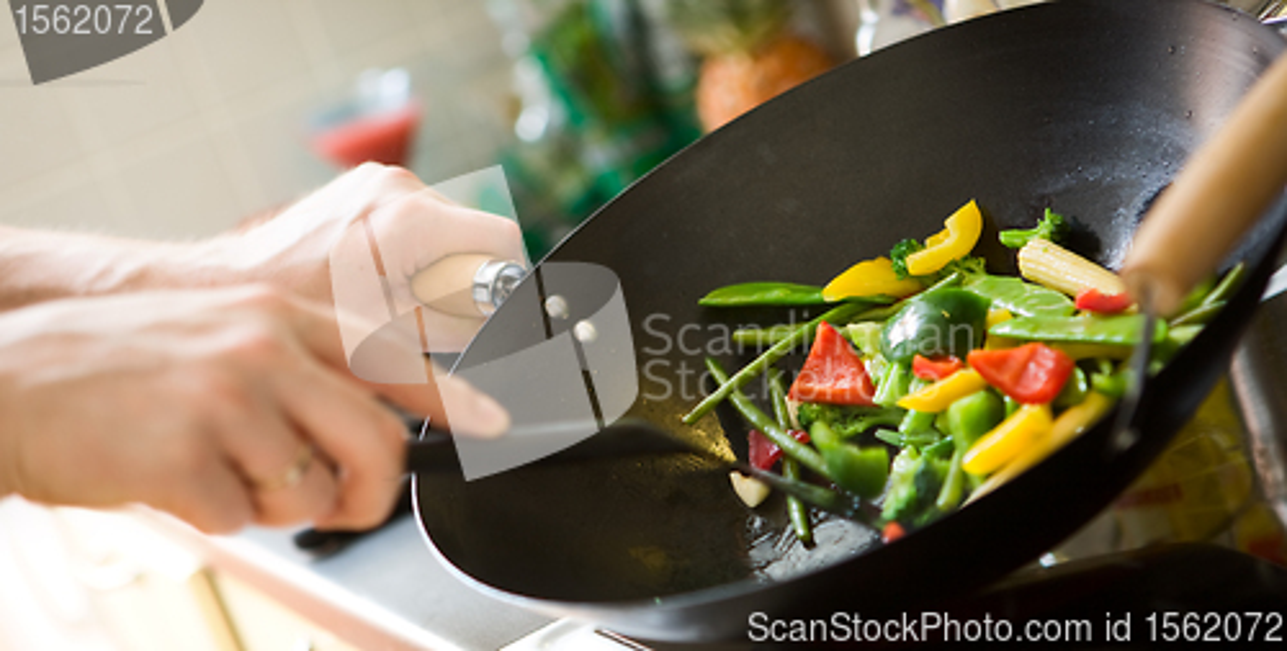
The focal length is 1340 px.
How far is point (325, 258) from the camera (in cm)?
71.1
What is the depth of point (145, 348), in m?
0.419
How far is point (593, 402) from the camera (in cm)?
62.3
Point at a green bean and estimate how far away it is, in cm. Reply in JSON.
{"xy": [768, 361], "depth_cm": 62.4}
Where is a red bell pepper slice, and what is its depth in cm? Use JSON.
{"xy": [1025, 371], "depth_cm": 51.8}
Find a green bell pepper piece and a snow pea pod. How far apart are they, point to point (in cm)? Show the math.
Green bell pepper piece: at (850, 461), depth ≈ 53.1 cm
Snow pea pod: at (1079, 330), depth ≈ 51.4 cm
Offset across the image ≈ 10.0 cm
Depth offset = 53.1 - 51.4 = 1.7 cm
Straight-line distance = sqrt(offset across the image^2 + depth offset^2) = sqrt(10.0^2 + 1.7^2) = 10.1 cm
